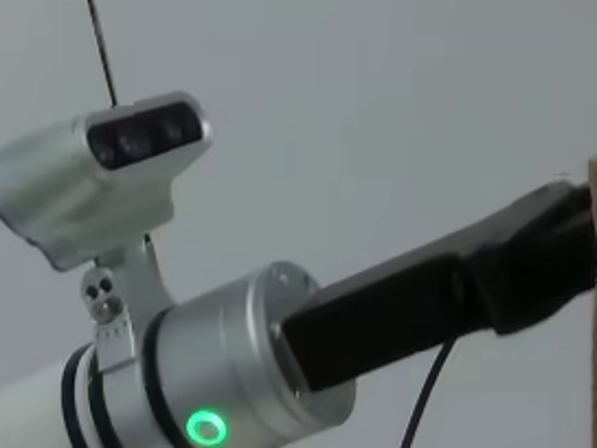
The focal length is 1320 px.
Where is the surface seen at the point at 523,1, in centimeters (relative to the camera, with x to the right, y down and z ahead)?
(14.7, -14.5, 85.9)

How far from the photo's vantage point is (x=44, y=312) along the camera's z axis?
80.3cm

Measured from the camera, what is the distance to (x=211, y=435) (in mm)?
459

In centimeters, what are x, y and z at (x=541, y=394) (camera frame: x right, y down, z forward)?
(15.5, 10.8, 86.1)

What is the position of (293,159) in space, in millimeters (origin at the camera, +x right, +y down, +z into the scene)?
(-3, -41, 831)

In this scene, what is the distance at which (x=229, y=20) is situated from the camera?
82.5cm

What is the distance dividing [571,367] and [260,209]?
0.746ft

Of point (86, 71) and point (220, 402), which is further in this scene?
point (86, 71)

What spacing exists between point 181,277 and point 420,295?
40.1 centimetres

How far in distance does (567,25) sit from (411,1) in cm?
10.6

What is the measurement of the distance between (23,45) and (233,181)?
15.3 cm

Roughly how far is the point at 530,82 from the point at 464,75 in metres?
0.044

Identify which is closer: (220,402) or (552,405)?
(220,402)

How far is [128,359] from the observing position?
46.8 cm

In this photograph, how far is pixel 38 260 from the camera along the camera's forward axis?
0.802 meters

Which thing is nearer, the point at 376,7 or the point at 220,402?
the point at 220,402

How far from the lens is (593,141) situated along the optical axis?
86.9 cm

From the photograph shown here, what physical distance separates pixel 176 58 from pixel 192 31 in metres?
0.019

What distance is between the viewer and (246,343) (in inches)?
17.63

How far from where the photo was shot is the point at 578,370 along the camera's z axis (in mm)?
867

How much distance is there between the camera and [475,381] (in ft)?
2.798
